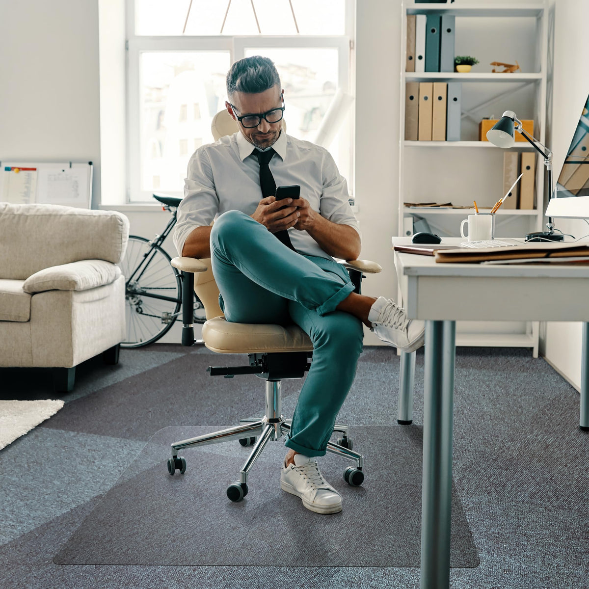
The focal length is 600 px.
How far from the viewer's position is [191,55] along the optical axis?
12.4 feet

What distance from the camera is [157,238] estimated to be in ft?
11.4

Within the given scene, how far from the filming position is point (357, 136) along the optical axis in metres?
3.44

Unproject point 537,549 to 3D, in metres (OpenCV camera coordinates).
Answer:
(0.54, 0.57, 1.33)

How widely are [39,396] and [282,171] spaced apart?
147 cm

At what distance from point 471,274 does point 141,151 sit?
343cm

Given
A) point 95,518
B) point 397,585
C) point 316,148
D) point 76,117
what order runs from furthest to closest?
point 76,117 > point 316,148 > point 95,518 > point 397,585

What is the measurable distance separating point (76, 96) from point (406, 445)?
2834mm

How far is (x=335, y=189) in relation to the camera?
6.41 feet

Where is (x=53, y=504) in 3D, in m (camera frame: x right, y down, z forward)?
(-0.63, 0.55, 1.56)

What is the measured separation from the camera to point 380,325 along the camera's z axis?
1395mm

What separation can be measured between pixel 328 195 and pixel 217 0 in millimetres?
2448

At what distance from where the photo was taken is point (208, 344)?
1582 mm

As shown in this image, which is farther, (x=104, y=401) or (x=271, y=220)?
(x=104, y=401)

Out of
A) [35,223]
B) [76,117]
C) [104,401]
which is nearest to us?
[104,401]

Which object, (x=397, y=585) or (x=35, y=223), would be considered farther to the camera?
(x=35, y=223)

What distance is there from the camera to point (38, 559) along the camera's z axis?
130cm

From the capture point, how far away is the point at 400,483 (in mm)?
1662

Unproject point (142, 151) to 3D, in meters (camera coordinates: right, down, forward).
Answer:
(-0.99, -0.93, 3.90)

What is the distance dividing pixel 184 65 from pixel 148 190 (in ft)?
2.71

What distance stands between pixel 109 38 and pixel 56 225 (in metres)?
1.37

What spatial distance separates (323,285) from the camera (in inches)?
54.9

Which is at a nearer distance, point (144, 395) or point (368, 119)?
point (144, 395)
